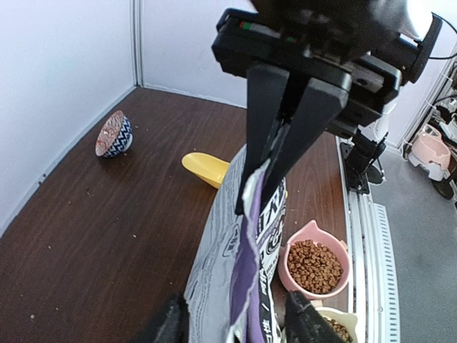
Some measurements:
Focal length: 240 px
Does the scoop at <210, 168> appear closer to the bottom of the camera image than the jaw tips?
No.

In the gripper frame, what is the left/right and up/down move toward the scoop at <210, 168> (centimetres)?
Left: 5.5 centimetres, down: 9.3 centimetres.

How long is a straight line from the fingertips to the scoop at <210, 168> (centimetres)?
40.0 centimetres.

